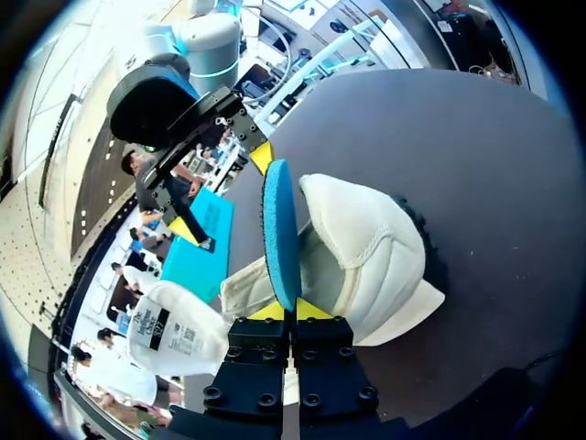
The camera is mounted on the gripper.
Seen from the camera, pixel (194, 83) lies at a depth of 24 cm.
Seen from the camera, pixel (363, 202) lies at a depth of 8 cm.
Seen from the camera, pixel (257, 282) lies at a depth of 14 cm.
Seen from the camera, pixel (389, 277) lies at a depth of 8 cm.
Seen from the camera, pixel (374, 165) lies at a depth of 23 cm.
